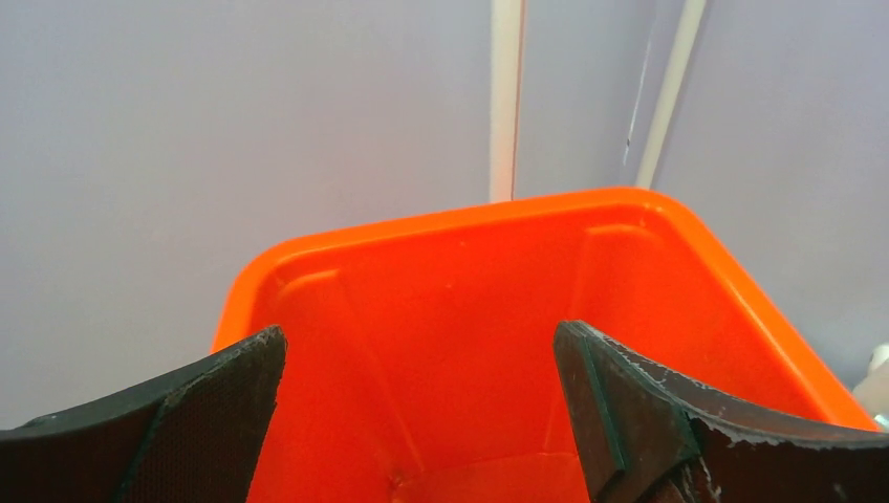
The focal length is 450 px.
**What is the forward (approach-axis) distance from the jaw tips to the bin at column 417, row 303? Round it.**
11 centimeters.

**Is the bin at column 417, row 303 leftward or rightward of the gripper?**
Left.

